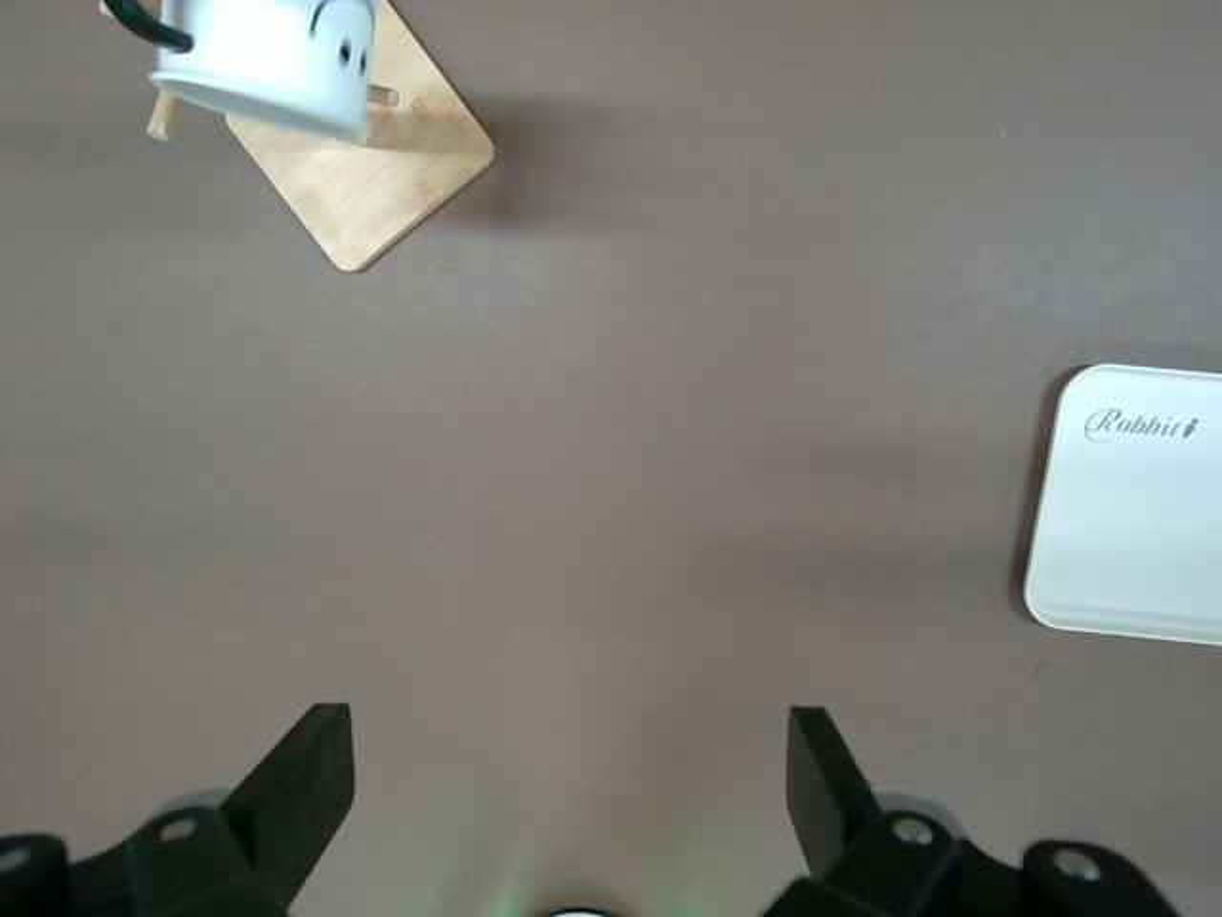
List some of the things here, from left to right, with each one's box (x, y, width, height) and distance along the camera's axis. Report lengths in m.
- white mug: [105, 0, 271, 139]; 0.315 m
- wooden mug rack: [147, 0, 348, 271]; 0.581 m
- white plastic tray: [1023, 365, 199, 279]; 0.605 m

